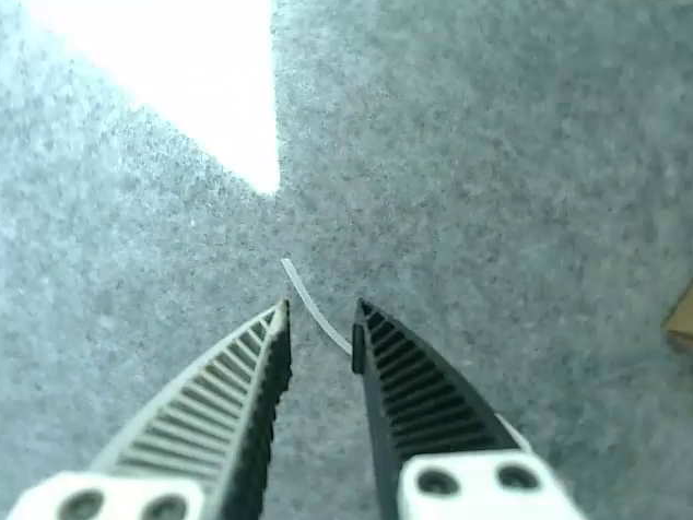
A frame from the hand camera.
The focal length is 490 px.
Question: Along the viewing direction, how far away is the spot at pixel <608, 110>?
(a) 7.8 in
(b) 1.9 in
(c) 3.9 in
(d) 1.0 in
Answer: a

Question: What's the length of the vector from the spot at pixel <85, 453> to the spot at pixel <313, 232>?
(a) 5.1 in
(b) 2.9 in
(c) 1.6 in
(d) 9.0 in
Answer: a

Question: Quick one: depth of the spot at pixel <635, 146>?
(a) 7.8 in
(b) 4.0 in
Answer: a

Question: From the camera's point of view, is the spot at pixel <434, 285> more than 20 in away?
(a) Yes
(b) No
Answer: b

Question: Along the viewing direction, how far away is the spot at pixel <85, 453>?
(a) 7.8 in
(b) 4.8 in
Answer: a

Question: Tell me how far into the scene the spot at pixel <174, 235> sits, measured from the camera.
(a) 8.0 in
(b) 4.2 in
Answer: a

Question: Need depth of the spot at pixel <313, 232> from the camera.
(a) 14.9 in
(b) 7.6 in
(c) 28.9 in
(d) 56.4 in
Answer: b

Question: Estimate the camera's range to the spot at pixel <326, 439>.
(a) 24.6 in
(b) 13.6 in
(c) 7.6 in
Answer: c

